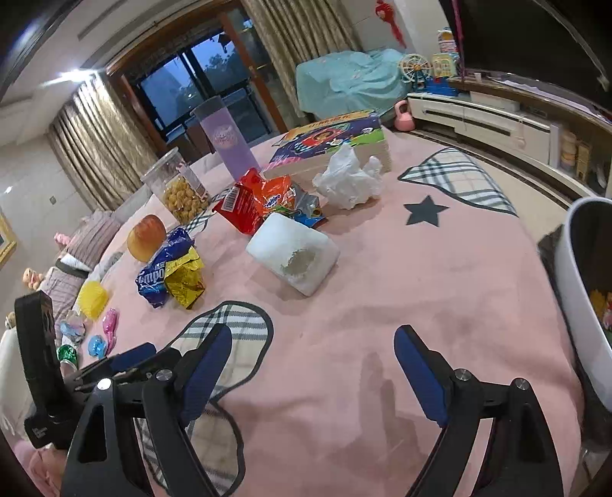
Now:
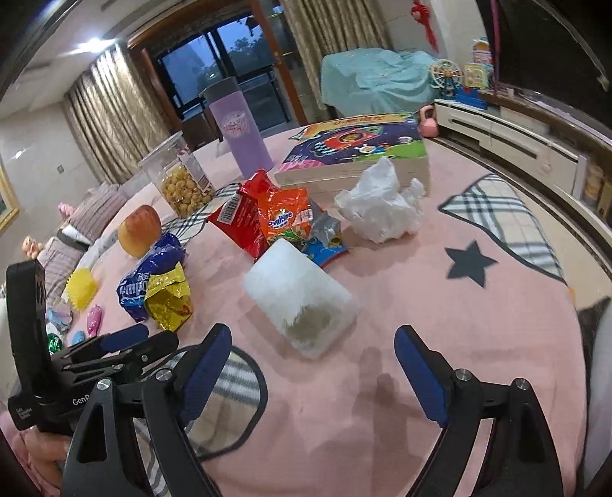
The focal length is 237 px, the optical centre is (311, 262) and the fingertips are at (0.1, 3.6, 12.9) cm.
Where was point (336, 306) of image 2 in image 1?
[320, 247]
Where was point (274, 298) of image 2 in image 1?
[272, 251]
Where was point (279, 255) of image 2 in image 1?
[273, 223]
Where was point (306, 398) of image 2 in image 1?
[304, 326]
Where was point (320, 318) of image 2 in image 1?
[308, 257]
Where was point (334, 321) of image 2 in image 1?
[319, 256]
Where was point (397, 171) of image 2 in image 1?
[358, 152]
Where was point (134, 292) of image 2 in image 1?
[151, 280]
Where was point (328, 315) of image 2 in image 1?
[314, 253]
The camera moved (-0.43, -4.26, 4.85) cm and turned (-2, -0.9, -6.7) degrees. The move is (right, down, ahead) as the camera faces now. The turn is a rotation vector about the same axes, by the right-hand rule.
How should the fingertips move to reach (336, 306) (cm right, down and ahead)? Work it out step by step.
Match in image 1: (320, 247)
Lens distortion: small
Without the rotation = (320, 247) rotated by (2, 0.9, 6.7) degrees = (326, 240)
Shift in y = 240 - 306 = -66 px
Pixels from centre = 240 - 262 = -22 px
Depth = (focal length * move down - pixels from centre * move ahead) / shift = (237 * (-4.26) - (-22) * 4.85) / (-66) = (-1009.62 - (-106.7)) / (-66) = -902.92 / (-66) = 13.7 cm
Right of the camera = (x - centre x) * depth / focal length = (336 - 311) * 13.7 / 237 = 1.4 cm
Down from the camera = (y - centre y) * depth / focal length = (306 - 262) * 13.7 / 237 = 2.5 cm
From the fingertips = (right, down, depth) - fingertips = (1.4, 2.5, 13.7) - (0.1, 3.6, 12.9) = (1.3, -1.1, 0.8) cm
Would the fingertips close on that exact spot? maybe
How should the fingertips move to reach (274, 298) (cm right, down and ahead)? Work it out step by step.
Match in image 1: (272, 251)
Lens distortion: small
Without the rotation = (272, 251) rotated by (2, 0.9, 6.7) degrees = (278, 238)
Shift in y = 238 - 298 = -60 px
Pixels from centre = 238 - 262 = -24 px
Depth = (focal length * move down - pixels from centre * move ahead) / shift = (237 * (-4.26) - (-24) * 4.85) / (-60) = (-1009.62 - (-116.4)) / (-60) = -893.22 / (-60) = 14.9 cm
Right of the camera = (x - centre x) * depth / focal length = (274 - 311) * 14.9 / 237 = -2.3 cm
Down from the camera = (y - centre y) * depth / focal length = (298 - 262) * 14.9 / 237 = 2.3 cm
From the fingertips = (right, down, depth) - fingertips = (-2.3, 2.3, 14.9) - (0.1, 3.6, 12.9) = (-2.4, -1.3, 2.0) cm
Would the fingertips close on that exact spot? no
